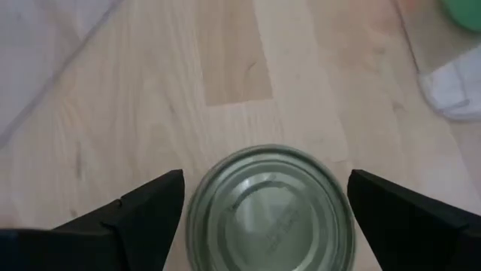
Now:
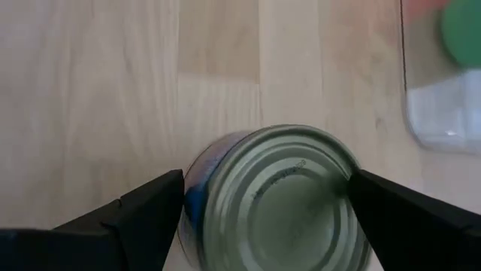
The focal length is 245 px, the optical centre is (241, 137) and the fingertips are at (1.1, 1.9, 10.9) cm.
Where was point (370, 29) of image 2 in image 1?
[368, 28]
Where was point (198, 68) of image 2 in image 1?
[221, 98]
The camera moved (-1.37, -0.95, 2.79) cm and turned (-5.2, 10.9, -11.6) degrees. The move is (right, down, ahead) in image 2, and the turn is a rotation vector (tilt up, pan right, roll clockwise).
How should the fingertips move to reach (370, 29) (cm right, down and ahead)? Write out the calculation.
Same point in image 1: (368, 28)
Lens distortion: small
Without the rotation = (368, 28) rotated by (5.2, -10.9, 11.6) degrees = (337, 33)
Parallax in x = 337 - 370 = -33 px
Pixels from centre = 337 - 241 = 96 px
Depth = (focal length × move right - pixels from centre × move ahead) / parallax = (245 × (-1.37) - 96 × 2.79) / (-33) = (-335.65 - 267.84) / (-33) = -603.49 / (-33) = 18.3 cm
Right of the camera = (x - centre x) × depth / focal length = (370 - 241) × 18.3 / 245 = 9.6 cm
Down from the camera = (y - centre y) × depth / focal length = (29 - 137) × 18.3 / 245 = -8.1 cm
From the fingertips = (right, down, depth) - fingertips = (9.6, -8.1, 18.3) - (1.1, 1.9, 10.9) = (8.5, -10.0, 7.4) cm
Is that point where the fingertips would close? no
